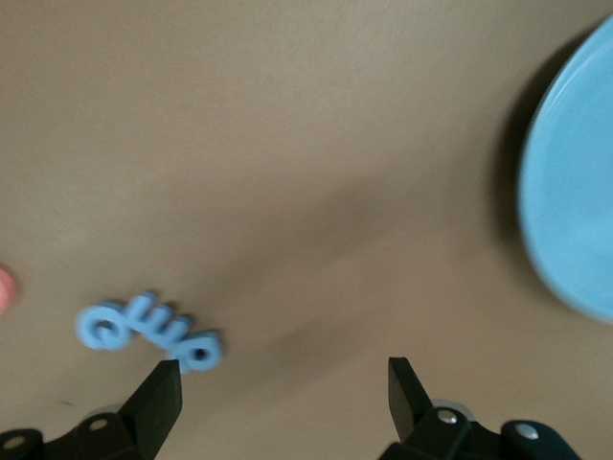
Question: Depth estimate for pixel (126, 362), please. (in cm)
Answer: 25 centimetres.

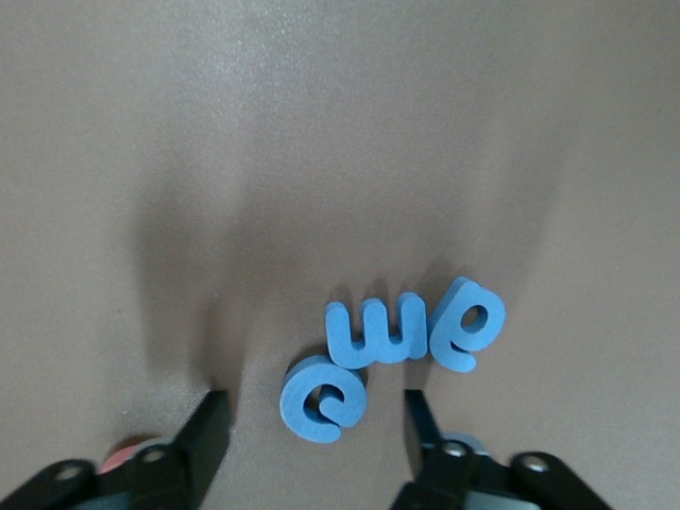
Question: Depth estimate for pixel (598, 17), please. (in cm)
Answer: 14 centimetres.

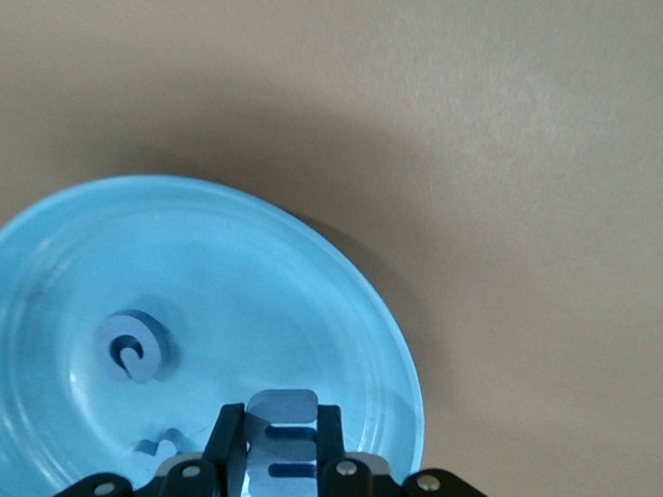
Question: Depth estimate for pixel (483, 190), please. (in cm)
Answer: 18 centimetres.

